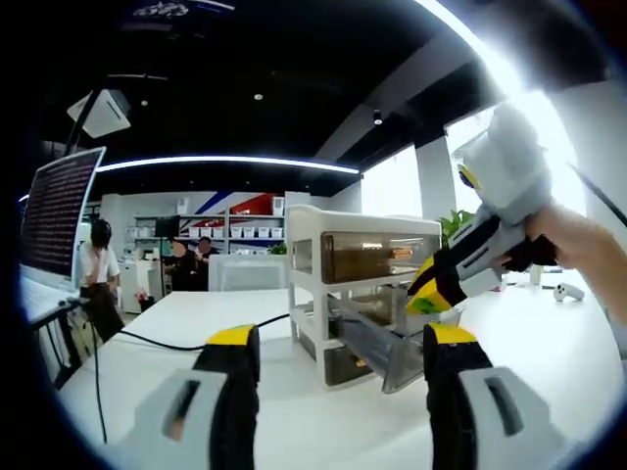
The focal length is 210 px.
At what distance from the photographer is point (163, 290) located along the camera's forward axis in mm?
2429

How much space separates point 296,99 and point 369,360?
9.721 feet

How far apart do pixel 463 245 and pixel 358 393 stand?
219mm

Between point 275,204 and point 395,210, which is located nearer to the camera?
point 395,210

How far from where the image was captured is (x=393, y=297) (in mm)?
269

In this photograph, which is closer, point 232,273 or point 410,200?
point 232,273

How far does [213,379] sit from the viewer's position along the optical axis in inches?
2.13

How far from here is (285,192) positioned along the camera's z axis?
17.726ft

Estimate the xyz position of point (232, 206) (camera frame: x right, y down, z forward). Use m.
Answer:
(-2.554, -0.890, 4.721)

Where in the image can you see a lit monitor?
[61,211]

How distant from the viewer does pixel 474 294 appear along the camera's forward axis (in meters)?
0.13

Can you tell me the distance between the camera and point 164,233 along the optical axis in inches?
103.42

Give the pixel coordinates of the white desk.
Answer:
[135,368]

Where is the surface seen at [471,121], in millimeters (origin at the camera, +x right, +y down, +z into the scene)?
(1733, -1502, 1840)

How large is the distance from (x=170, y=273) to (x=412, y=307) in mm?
4134

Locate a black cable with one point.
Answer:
(184, 349)

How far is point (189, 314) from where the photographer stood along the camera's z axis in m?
0.47

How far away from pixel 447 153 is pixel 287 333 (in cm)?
285.0

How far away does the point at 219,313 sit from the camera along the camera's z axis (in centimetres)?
51.9

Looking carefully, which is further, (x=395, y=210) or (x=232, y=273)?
(x=395, y=210)
